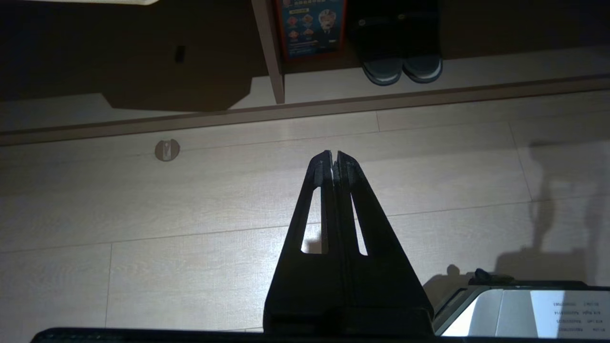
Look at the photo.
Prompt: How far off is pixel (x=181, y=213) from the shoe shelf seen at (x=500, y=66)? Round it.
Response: Around 78 centimetres.

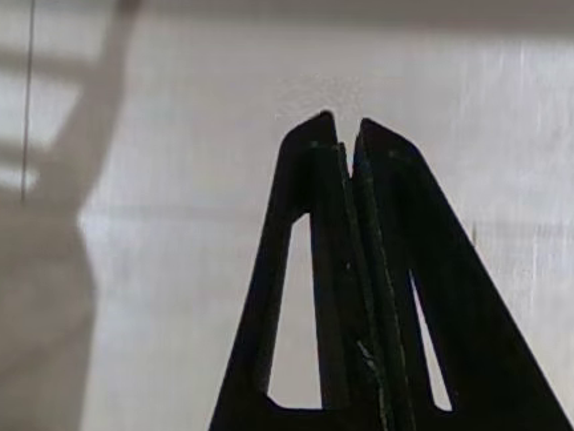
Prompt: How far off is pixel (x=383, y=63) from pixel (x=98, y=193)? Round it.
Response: Around 20 centimetres.

